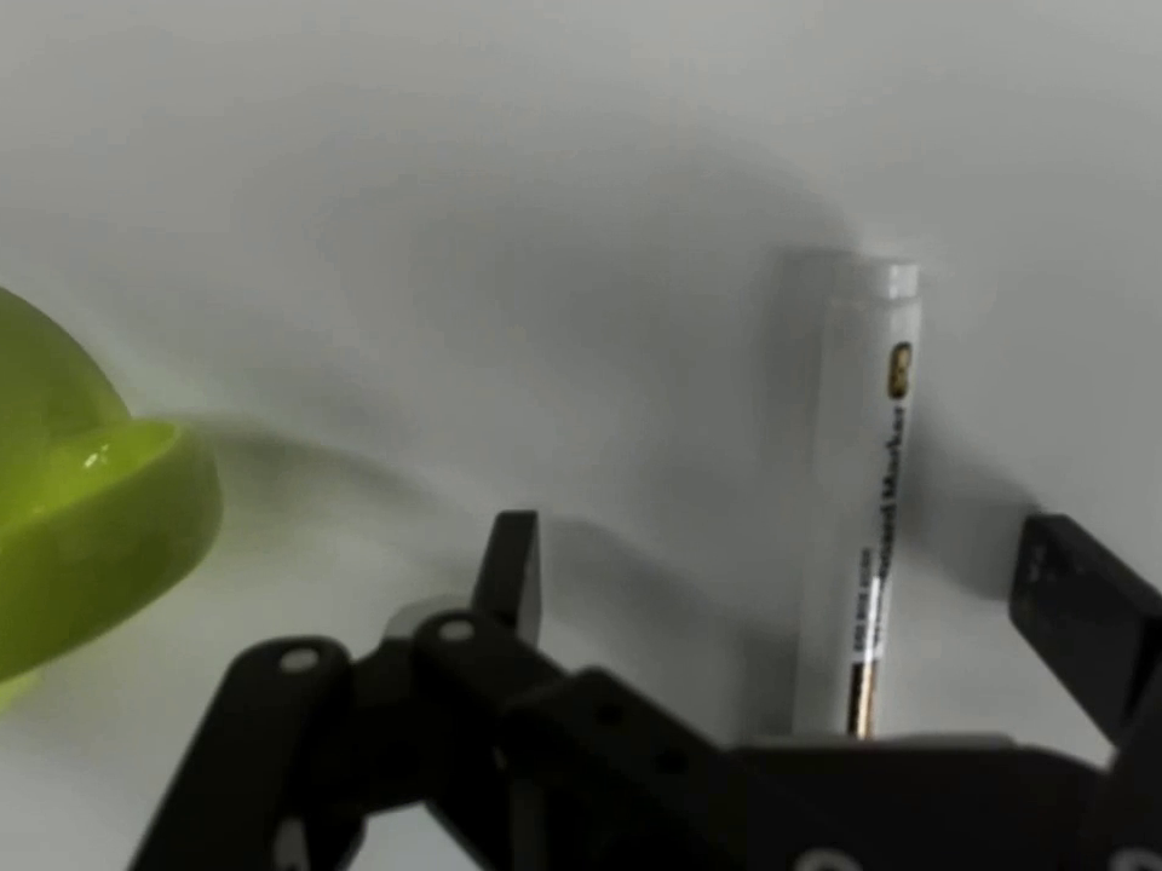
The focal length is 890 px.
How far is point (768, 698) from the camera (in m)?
0.176
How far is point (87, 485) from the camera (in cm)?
13.8
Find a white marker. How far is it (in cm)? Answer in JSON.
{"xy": [872, 310], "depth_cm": 13.8}
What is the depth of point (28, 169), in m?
0.158
